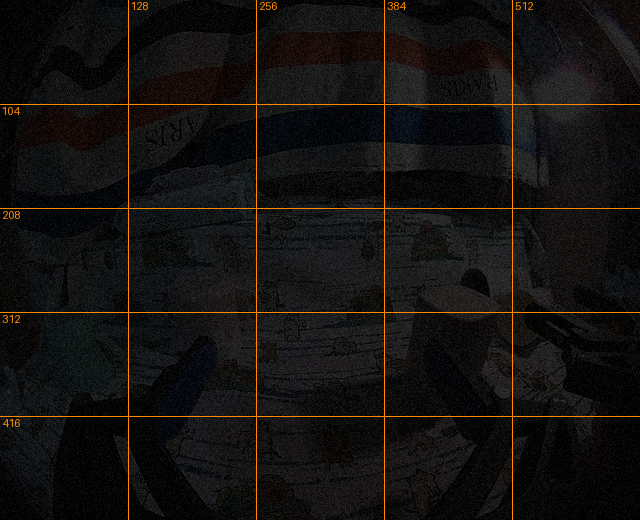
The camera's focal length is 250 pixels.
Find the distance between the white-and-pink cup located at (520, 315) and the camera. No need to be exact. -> 25 cm
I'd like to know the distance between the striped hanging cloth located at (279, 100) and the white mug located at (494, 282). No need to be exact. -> 42 cm
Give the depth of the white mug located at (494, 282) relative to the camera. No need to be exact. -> 30 cm
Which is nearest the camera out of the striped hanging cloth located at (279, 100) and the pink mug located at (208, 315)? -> the pink mug
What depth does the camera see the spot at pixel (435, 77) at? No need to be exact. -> 30 cm
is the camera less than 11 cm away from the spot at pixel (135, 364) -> no
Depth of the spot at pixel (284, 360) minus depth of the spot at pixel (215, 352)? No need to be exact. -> 16 cm
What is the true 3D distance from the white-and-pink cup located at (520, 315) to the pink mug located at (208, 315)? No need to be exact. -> 39 cm
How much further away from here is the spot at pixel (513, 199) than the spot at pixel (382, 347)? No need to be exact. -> 13 cm
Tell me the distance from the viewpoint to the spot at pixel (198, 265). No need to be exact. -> 31 cm
